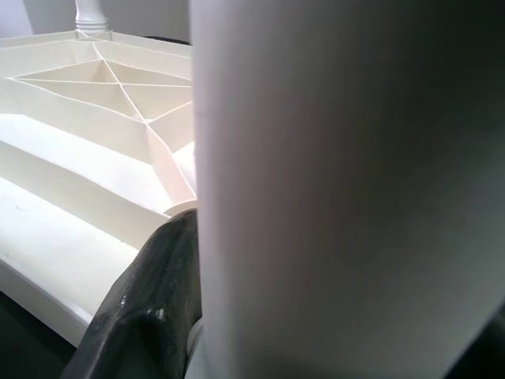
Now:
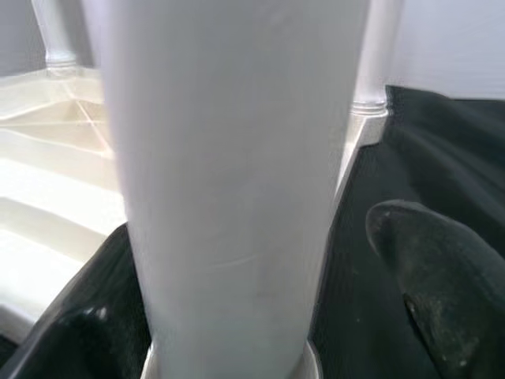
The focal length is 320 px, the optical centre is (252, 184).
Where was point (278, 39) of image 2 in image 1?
out of view
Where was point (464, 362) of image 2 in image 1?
out of view
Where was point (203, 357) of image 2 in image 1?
out of view
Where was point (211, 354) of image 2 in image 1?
out of view
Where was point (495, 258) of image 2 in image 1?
out of view
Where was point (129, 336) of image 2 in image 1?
on the gripper
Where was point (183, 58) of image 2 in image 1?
out of view
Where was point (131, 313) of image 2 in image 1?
on the gripper
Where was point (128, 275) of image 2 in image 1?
on the gripper
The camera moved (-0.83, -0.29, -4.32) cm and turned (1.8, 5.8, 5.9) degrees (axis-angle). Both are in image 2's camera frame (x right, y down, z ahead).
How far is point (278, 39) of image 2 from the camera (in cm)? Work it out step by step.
In image 1: out of view, so can't triangulate
Depth by eye ≈ 4.8 cm
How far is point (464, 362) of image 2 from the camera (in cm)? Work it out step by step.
In image 1: out of view, so can't triangulate
Depth by eye ≈ 5.9 cm
